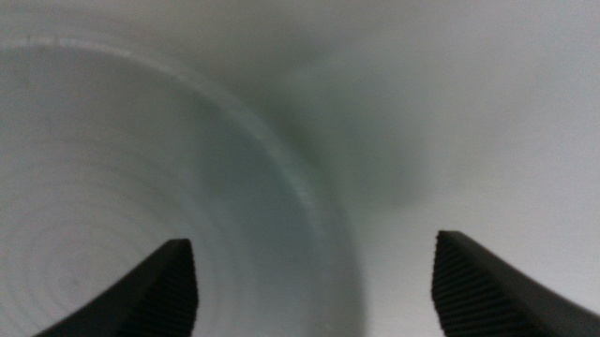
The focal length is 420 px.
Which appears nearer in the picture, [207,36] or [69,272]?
[207,36]

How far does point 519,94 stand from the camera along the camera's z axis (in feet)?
0.45

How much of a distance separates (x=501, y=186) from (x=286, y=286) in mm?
81

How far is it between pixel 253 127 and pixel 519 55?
8.6 centimetres

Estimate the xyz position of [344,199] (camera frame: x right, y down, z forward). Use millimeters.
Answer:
(17, 10, 143)

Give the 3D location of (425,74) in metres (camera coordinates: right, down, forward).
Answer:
(0.042, -0.031, 0.135)

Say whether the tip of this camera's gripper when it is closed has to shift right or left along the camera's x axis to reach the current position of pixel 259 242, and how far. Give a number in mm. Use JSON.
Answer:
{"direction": "left", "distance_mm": 19}

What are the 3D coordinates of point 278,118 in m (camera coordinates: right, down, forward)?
(-0.005, -0.017, 0.136)

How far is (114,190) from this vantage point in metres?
0.14

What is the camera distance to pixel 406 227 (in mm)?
146

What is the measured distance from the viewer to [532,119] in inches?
5.43

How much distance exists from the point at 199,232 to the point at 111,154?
0.04 meters

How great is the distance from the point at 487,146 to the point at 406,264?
4.8 centimetres

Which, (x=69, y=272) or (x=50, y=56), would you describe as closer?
(x=50, y=56)

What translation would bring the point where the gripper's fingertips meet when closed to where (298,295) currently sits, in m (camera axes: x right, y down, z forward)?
(-0.006, 0.013, 0.034)

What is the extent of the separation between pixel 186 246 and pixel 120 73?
5.9cm

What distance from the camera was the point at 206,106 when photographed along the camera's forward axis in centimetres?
13.5

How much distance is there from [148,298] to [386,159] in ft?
0.28

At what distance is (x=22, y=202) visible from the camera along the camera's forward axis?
148 mm

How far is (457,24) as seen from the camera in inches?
5.13

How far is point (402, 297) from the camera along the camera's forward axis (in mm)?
154

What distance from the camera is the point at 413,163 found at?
5.50 inches

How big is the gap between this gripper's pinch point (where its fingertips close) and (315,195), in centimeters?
3.4

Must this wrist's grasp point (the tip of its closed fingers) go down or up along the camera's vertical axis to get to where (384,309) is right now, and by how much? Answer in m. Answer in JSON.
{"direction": "down", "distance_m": 0.019}
